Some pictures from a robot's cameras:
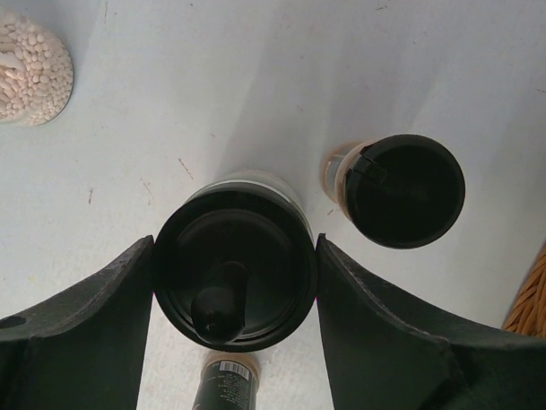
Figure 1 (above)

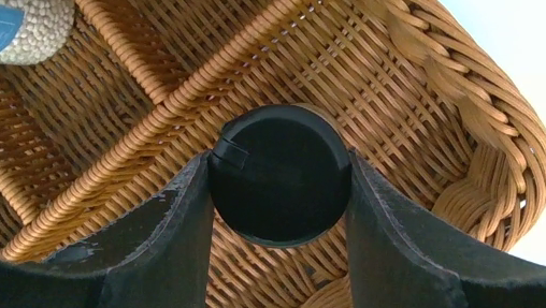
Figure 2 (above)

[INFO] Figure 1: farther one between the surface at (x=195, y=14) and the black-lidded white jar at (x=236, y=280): the surface at (x=195, y=14)
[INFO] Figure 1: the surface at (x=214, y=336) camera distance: 10.7 cm
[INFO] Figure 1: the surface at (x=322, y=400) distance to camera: 26.4 cm
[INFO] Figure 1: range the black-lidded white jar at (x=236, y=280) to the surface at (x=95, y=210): 17.0 cm
